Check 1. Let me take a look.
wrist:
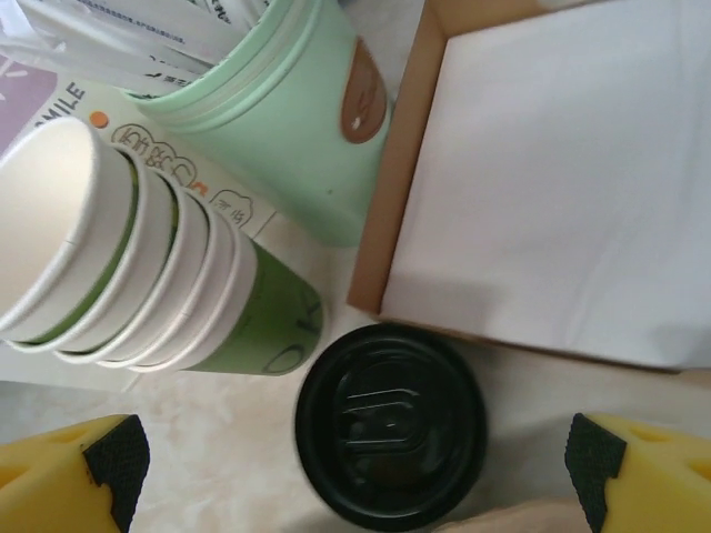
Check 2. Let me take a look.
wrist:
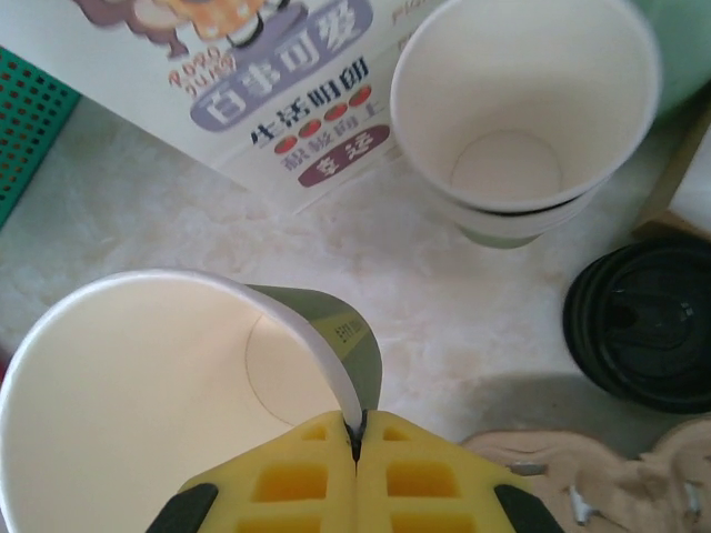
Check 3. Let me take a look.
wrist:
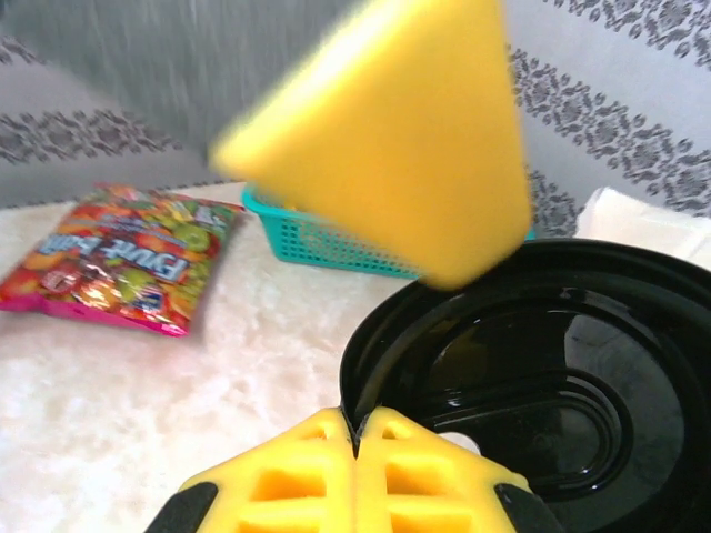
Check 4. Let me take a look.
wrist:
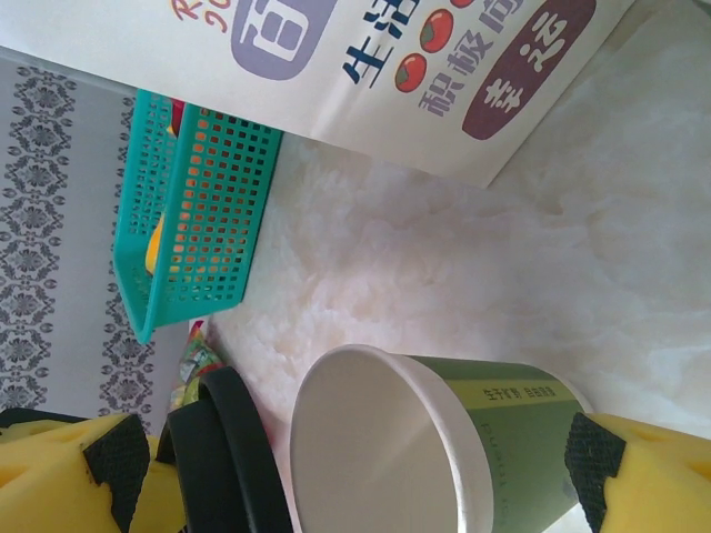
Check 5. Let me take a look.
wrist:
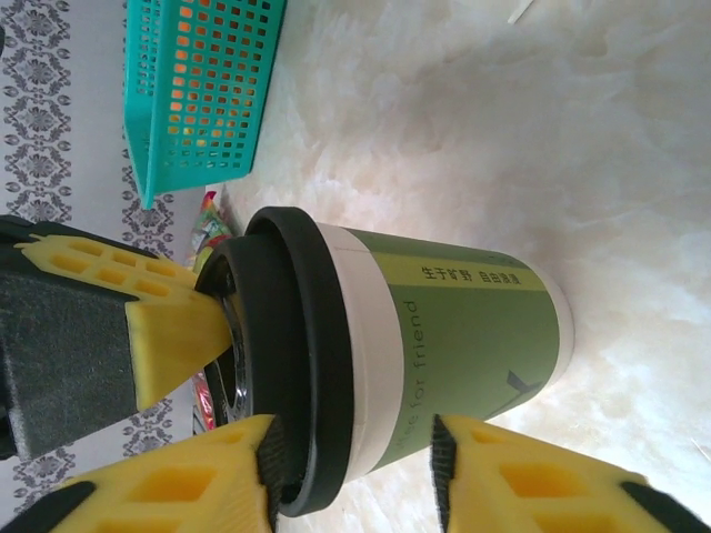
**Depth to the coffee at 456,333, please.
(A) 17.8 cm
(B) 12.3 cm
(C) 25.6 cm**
B

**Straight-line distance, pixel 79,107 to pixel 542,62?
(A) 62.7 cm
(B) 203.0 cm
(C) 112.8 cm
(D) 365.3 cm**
A

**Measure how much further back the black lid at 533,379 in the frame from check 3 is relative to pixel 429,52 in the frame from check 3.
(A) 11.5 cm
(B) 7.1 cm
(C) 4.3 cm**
B

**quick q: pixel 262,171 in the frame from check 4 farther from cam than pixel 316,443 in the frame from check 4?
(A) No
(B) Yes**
B

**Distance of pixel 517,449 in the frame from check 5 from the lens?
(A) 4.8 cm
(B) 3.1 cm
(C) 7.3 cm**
C

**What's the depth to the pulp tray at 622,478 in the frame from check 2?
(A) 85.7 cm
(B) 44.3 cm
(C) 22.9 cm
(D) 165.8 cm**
C

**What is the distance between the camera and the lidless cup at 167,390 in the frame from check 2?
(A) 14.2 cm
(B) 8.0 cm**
A

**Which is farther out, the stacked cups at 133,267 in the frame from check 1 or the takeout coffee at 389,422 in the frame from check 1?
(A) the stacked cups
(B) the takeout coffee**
B

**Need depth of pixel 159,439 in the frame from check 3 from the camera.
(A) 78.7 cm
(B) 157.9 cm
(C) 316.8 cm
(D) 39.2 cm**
D

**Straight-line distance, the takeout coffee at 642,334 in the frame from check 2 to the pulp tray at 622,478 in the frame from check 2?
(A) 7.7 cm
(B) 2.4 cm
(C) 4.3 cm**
A

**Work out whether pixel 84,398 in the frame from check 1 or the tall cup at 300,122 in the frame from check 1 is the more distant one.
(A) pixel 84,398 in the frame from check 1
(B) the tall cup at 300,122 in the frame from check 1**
A

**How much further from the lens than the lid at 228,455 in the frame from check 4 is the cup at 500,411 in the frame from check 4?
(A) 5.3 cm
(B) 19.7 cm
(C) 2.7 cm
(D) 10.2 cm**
C

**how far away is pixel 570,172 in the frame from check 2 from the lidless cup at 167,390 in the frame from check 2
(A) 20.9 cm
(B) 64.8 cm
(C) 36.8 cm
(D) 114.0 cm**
A

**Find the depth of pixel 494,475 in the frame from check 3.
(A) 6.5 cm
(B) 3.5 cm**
A

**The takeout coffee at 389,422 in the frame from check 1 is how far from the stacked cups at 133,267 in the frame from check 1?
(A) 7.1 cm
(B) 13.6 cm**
B

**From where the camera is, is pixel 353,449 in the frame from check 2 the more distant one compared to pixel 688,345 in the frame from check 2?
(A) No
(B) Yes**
A

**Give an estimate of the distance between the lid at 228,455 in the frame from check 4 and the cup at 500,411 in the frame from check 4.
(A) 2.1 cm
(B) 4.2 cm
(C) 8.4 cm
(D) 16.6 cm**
C

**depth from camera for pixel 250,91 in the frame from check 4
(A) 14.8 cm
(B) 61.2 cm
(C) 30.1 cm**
A

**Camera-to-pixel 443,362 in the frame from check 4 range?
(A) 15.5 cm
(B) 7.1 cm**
A

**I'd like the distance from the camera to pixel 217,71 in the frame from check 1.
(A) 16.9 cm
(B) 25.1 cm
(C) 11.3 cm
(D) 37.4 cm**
A

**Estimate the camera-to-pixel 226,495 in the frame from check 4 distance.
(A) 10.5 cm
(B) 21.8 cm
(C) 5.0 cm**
A

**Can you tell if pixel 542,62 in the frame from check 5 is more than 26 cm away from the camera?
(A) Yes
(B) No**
B

